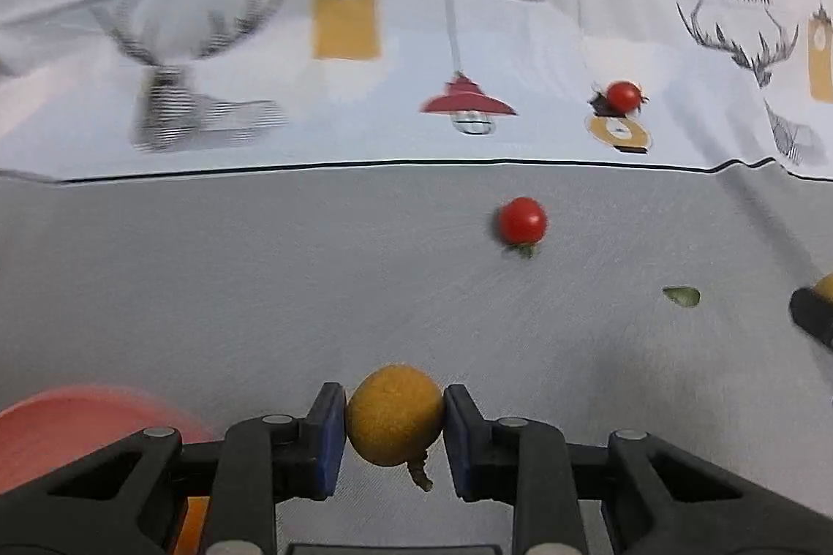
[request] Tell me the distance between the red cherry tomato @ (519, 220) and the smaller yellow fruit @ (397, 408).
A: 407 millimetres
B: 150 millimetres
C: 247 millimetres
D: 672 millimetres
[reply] C
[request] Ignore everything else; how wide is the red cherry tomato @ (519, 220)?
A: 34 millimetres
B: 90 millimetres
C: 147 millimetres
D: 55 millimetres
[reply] A
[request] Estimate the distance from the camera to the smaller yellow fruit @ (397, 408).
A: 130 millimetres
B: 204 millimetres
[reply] A
